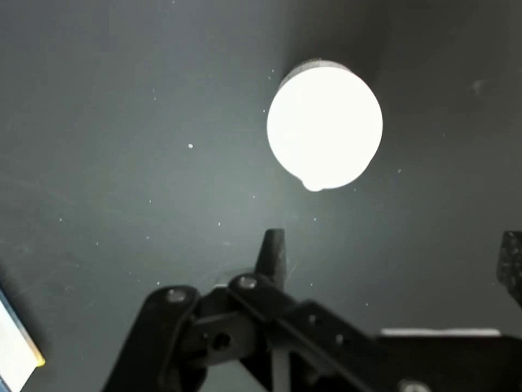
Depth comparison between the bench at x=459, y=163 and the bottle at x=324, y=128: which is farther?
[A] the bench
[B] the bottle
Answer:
[A] the bench
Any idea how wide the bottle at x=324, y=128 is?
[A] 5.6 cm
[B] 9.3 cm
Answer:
[A] 5.6 cm
